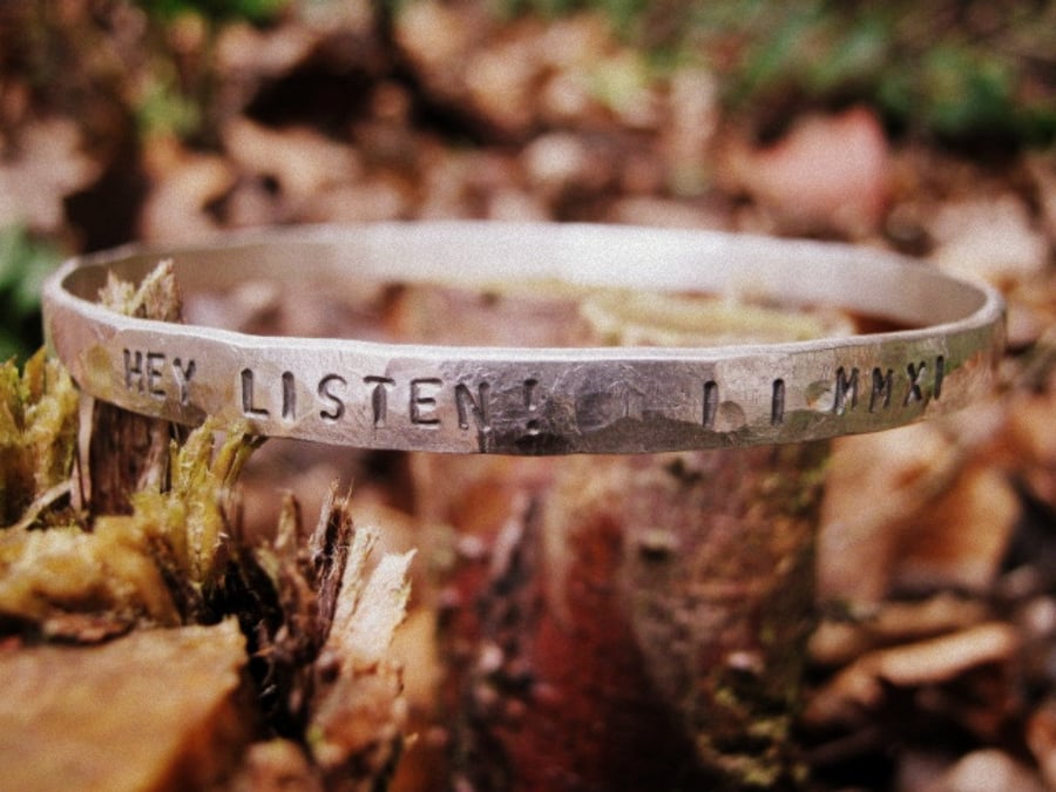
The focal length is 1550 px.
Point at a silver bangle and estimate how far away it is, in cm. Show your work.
Pixel: (536, 377)
Opposite edges: (51, 342), (1001, 349)
Apparent size = sqrt((1001 - 51)^2 + (349 - 342)^2) = 950 px
Actual size: about 6.7 cm
Depth = focal length * actual size / apparent size = 1550 * 6.7 / 950 = 10.9 cm
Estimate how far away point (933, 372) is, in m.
0.114
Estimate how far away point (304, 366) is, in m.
0.105
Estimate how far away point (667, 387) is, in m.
0.105
